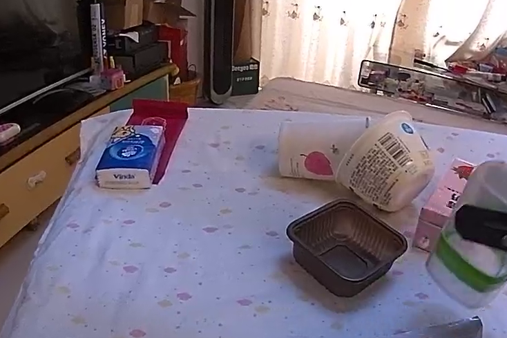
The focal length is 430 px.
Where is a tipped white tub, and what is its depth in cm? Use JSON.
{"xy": [389, 169], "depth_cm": 33.9}
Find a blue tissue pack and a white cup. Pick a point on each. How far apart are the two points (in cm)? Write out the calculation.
Blue tissue pack: pixel (130, 155), depth ~ 39.0 cm
White cup: pixel (313, 148), depth ~ 38.3 cm
Difference in the image plane ~ 17.3 cm
Depth difference = 39.0 - 38.3 = 0.7 cm
Total distance = sqrt(difference in the image plane**2 + depth difference**2) = sqrt(17.3**2 + 0.7**2) = 17.3 cm
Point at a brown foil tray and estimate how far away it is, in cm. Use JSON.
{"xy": [347, 245], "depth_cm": 33.0}
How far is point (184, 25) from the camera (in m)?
2.239
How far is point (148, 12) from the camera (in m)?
1.994
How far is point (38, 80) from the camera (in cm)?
159.3
